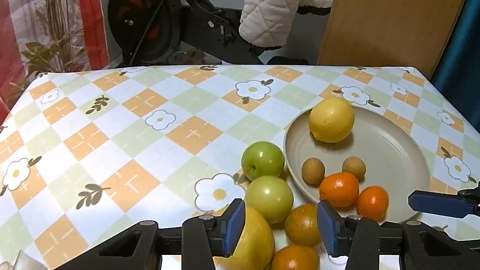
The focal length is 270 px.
<question>Hey, can you tell me if the lemon is narrower than 4 cm? Return a boolean.</question>
<answer>false</answer>
<question>To move the lemon @ <332, 120> onto the spot where the plate @ <394, 150> is, which way and how far in camera left/right, up/down and forward/back?</question>
<answer>9.9 cm right, 3.9 cm down and 3.2 cm forward</answer>
